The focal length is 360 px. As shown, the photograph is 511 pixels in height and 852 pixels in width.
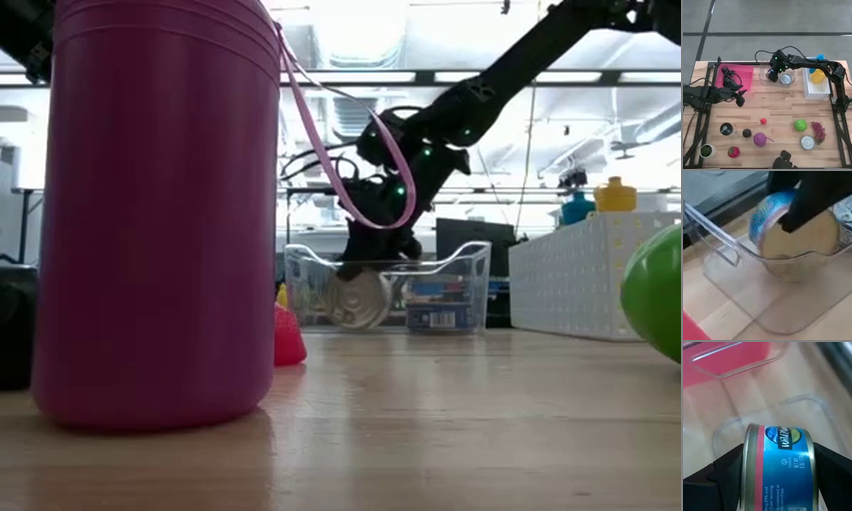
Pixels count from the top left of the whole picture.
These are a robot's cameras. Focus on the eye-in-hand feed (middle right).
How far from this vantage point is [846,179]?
0.30m

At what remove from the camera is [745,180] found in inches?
19.64

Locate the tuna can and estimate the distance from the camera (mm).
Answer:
(775, 221), 336 mm

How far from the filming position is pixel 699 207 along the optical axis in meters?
0.46

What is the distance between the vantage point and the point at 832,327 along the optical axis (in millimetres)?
334

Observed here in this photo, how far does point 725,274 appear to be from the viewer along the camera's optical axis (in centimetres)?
39.7

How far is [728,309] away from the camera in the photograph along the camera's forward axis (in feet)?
1.18

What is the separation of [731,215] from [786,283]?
129 mm

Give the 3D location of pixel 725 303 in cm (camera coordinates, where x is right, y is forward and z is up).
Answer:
(-4.1, 36.6, -4.8)

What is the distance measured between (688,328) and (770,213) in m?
0.13

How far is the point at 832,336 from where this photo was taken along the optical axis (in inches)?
12.89

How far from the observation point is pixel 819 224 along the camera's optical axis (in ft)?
1.16

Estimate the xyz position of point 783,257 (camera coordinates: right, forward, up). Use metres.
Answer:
(0.016, 0.351, -0.003)
